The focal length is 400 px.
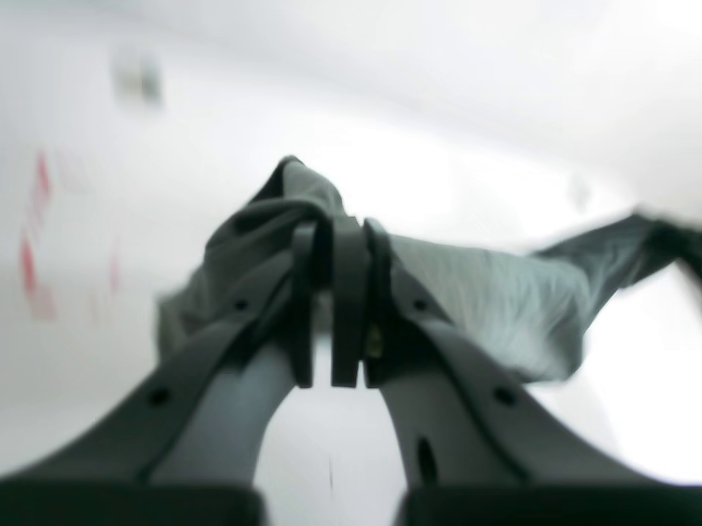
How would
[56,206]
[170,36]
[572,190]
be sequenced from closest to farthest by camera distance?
[56,206], [170,36], [572,190]

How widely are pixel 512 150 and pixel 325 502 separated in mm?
756

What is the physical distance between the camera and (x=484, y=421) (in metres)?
0.060

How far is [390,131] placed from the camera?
0.769 meters

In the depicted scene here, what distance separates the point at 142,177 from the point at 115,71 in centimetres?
20.7

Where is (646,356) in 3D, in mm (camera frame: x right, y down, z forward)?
(512, 162, 702)

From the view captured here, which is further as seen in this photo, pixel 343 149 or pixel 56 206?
pixel 343 149

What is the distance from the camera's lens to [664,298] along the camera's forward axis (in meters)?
0.827

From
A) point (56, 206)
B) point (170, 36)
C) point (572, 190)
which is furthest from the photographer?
point (572, 190)

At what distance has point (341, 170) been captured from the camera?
0.664 m

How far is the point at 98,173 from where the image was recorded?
483 mm

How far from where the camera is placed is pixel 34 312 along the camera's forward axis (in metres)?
0.377

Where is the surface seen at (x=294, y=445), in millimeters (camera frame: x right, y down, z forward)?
(-60, 191, 412)

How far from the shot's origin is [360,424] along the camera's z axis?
1.480 ft

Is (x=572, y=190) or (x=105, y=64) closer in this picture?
(x=105, y=64)

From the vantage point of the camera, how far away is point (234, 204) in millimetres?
541

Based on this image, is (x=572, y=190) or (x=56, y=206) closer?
(x=56, y=206)

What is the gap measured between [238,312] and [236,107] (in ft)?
2.108

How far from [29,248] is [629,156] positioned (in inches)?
43.16

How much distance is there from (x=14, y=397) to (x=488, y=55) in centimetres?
79.7

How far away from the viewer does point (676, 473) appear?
58.2 cm

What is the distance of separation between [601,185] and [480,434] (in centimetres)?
107.9

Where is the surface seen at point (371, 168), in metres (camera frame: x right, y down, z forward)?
(0.034, -0.165, 0.697)
